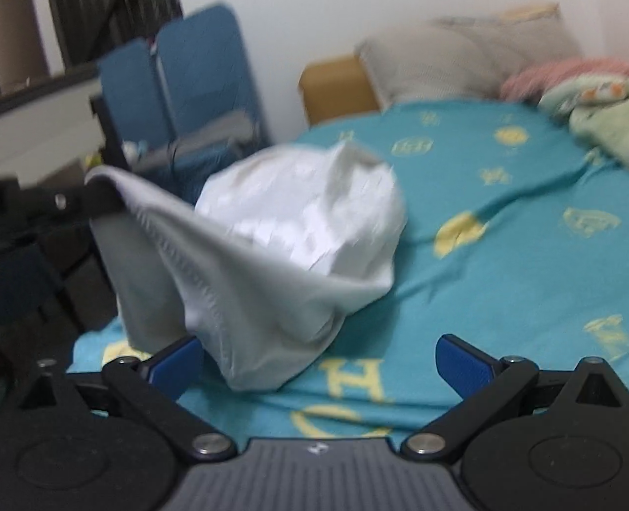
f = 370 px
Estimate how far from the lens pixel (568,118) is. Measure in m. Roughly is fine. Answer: 0.55 meters
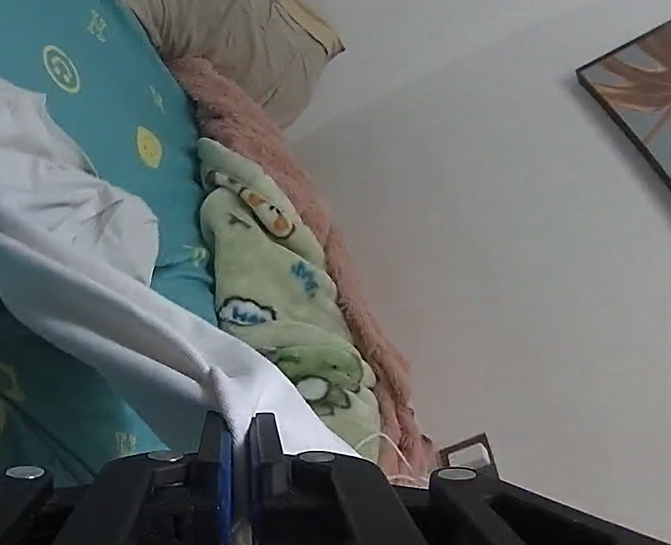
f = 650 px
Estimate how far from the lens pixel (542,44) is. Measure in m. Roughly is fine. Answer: 1.47 meters
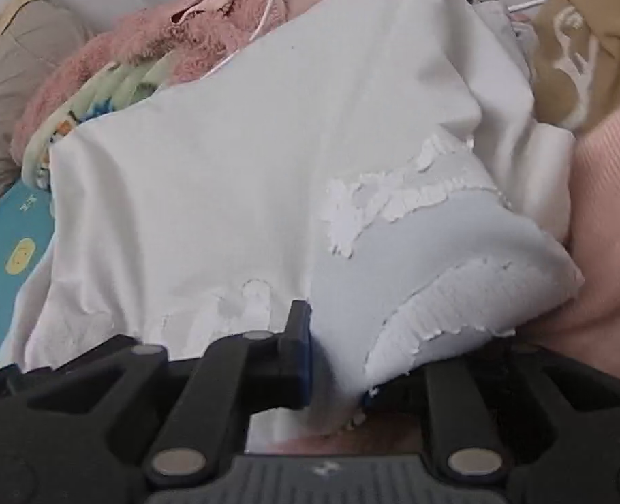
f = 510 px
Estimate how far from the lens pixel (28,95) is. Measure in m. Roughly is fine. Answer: 0.93 meters
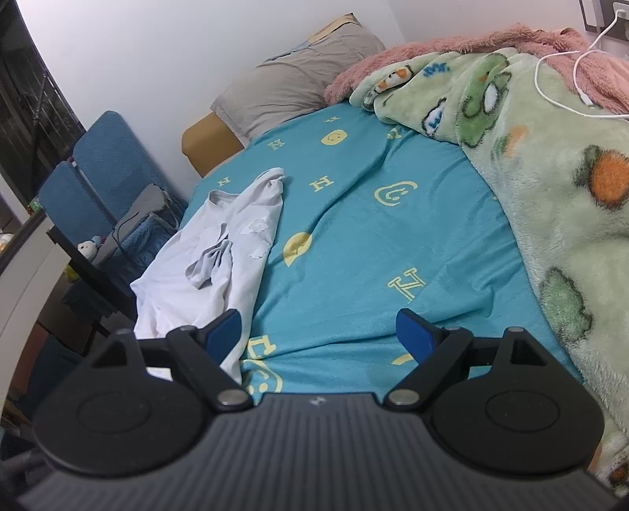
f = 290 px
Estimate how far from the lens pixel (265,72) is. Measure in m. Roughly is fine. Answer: 0.93 meters
